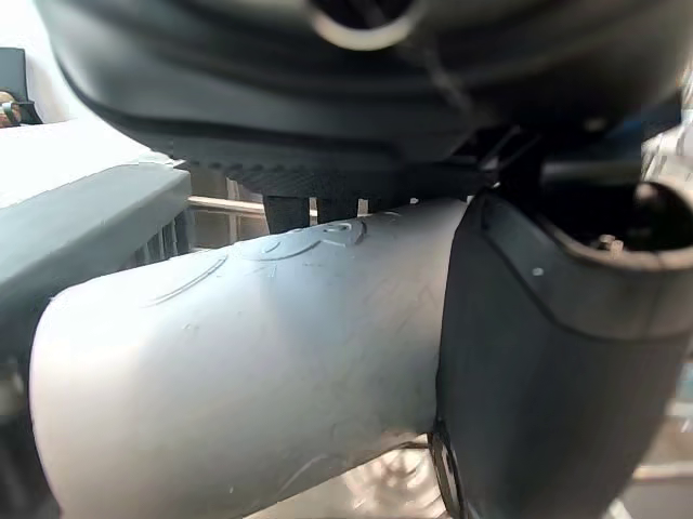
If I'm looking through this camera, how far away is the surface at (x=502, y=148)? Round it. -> About 5 centimeters from the camera.
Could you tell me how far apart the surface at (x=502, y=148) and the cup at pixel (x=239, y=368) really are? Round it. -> I get 7 centimeters.
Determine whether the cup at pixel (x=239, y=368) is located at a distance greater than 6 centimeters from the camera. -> yes
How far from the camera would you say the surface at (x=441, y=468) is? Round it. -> Roughly 8 centimeters.
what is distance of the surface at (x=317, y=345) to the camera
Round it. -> About 8 centimeters from the camera.
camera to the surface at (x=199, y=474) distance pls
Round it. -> 7 centimeters.
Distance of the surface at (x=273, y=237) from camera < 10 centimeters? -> yes
